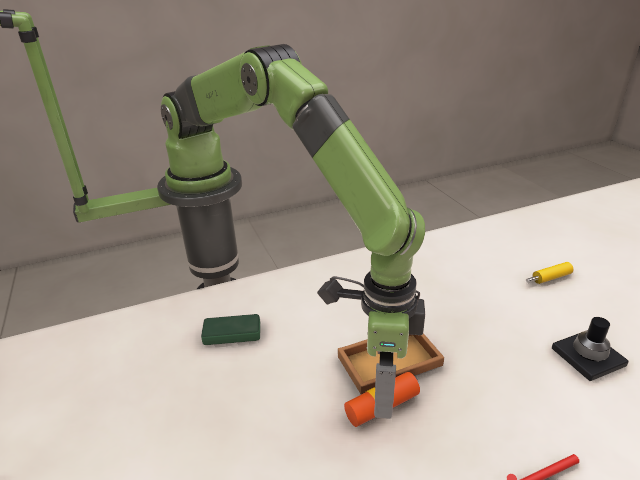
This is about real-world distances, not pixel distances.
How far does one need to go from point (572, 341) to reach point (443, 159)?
247.6cm

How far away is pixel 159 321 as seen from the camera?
0.888m

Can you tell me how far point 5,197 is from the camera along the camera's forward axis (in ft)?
7.372

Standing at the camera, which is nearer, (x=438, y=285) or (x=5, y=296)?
(x=438, y=285)

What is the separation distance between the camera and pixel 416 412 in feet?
2.302

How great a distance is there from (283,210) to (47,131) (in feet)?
4.148

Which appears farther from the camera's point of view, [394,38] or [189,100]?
[394,38]

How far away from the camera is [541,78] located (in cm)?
312.7

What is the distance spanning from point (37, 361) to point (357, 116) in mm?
2250

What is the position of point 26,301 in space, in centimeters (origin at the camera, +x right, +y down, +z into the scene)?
(-133.3, 27.9, 218.2)

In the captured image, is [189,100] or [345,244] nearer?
[189,100]

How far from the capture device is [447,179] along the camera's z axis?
10.374ft

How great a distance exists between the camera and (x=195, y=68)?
229.3 centimetres

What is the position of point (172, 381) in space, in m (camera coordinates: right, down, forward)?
(-0.235, 0.225, 0.765)

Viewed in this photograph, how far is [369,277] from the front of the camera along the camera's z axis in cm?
59.4

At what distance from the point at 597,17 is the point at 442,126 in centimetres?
122.7

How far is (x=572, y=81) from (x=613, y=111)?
0.555 meters

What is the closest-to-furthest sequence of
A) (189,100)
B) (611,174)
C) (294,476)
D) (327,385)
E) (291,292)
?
(294,476)
(327,385)
(189,100)
(291,292)
(611,174)

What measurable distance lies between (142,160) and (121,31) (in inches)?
23.51

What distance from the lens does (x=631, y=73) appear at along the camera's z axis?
11.199ft

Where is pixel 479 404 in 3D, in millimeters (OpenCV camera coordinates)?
(236, 243, 710)

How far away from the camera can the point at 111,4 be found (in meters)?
2.043

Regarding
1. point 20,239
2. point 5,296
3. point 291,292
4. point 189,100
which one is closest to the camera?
point 189,100
